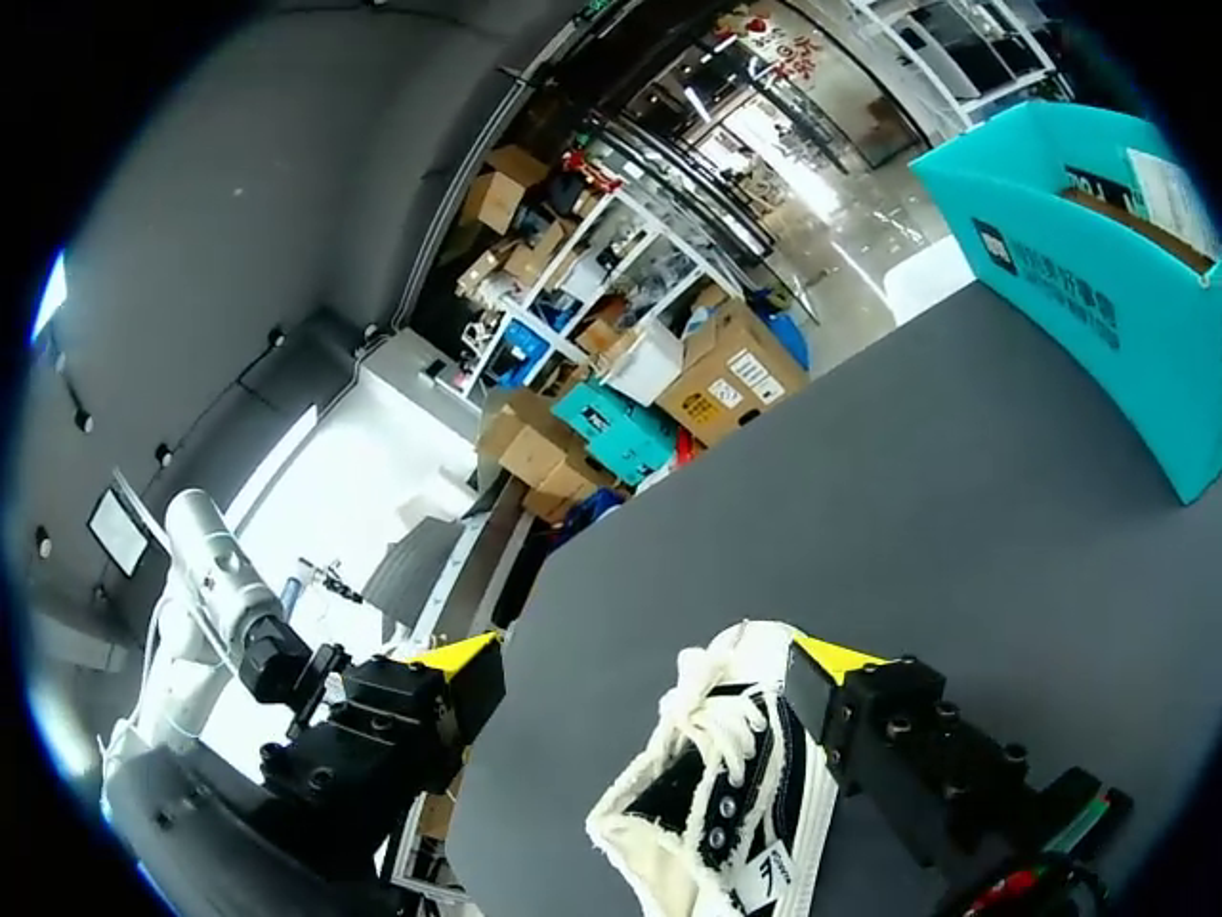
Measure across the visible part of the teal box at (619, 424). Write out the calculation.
Physical span ≈ 31.7 cm
Endpoints: (590, 453), (639, 405)
Span in the image = √((639 - 590)² + (453 - 405)²) = 69 px
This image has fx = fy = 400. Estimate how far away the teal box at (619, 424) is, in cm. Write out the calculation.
Depth = focal length × physical span / span in the image = 400 × 31.7 / 69 = 183.8 cm
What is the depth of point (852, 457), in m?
0.326
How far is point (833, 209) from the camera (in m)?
3.014
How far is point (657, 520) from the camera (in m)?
0.557
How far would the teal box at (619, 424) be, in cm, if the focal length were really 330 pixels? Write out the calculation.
Depth = focal length × physical span / span in the image = 330 × 31.7 / 69 = 151.6 cm
